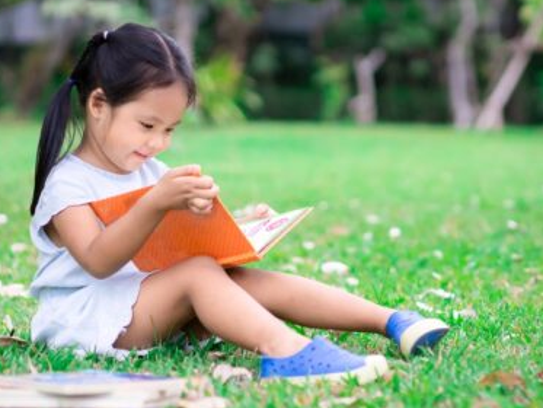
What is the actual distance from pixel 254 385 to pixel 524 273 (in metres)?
2.26

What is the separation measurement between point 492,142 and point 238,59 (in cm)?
931

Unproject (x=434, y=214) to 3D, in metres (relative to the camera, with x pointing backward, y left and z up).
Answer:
(-6.63, -1.02, -0.07)

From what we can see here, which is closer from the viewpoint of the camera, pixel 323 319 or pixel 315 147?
pixel 323 319

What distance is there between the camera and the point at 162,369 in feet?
9.25

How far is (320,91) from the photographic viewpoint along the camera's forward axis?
24341 mm

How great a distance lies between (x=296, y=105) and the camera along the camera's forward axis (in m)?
24.5

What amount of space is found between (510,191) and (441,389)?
5799mm

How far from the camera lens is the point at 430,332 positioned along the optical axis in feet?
9.45

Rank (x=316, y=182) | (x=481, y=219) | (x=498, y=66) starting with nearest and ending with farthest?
(x=481, y=219)
(x=316, y=182)
(x=498, y=66)

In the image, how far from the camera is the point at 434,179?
915 centimetres

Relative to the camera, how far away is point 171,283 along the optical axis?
2919 millimetres

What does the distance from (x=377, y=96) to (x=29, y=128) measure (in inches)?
378

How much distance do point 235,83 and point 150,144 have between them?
55.4ft

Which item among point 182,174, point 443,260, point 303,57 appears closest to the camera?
point 182,174

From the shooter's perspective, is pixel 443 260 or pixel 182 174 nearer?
pixel 182 174

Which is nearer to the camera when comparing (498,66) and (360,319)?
(360,319)

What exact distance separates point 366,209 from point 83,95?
403 centimetres

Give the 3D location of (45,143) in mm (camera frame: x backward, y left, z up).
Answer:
(-3055, 636, 171)

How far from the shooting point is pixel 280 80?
2500 cm

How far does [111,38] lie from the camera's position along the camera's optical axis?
3.02m

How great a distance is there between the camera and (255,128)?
17.5 m

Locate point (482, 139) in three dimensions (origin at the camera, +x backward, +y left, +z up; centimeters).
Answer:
(-1576, -314, 96)
